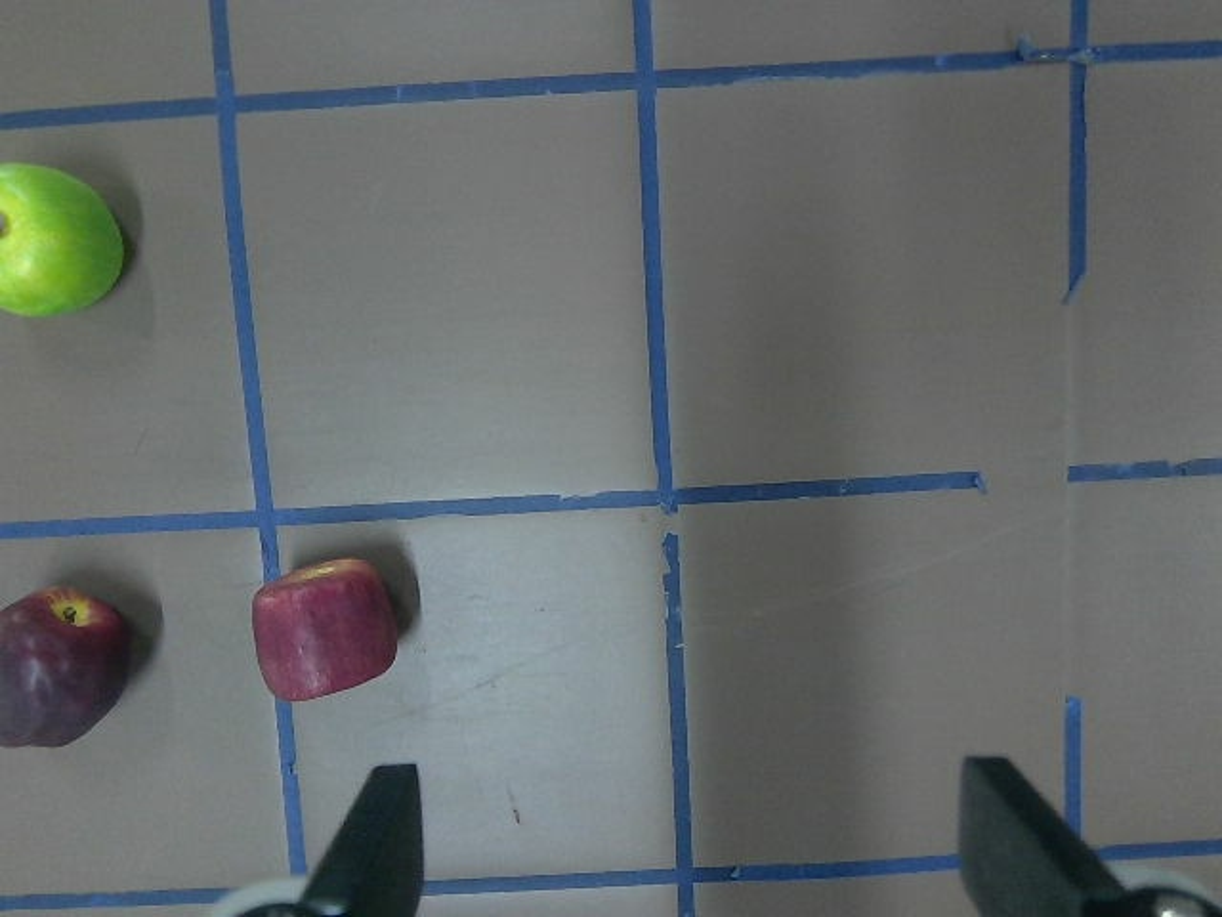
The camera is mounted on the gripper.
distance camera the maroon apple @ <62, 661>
47.8 cm
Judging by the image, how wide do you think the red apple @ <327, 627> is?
7.5 cm
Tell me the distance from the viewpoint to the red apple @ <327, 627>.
46.9 cm
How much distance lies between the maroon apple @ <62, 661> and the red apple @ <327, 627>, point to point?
14.9 cm
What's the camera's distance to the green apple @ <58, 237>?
45.8 cm
